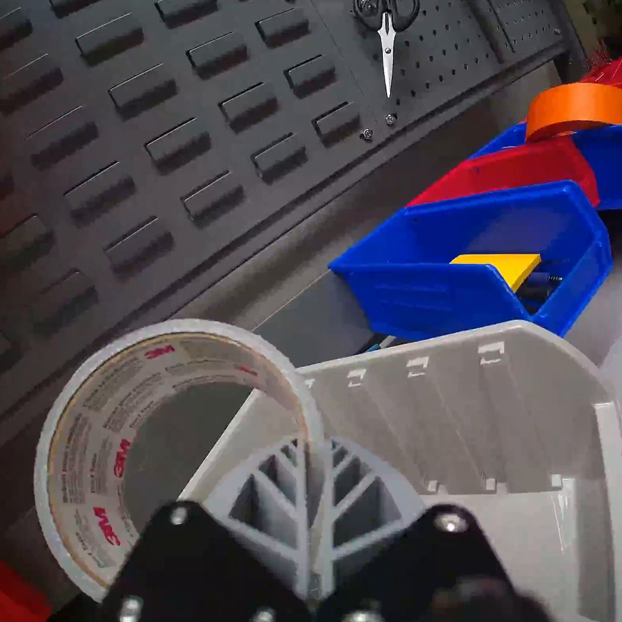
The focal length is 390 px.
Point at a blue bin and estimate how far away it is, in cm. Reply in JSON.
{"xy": [414, 297], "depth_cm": 28.0}
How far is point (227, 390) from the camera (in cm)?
31.1
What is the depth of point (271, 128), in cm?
33.3
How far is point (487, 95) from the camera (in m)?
0.458
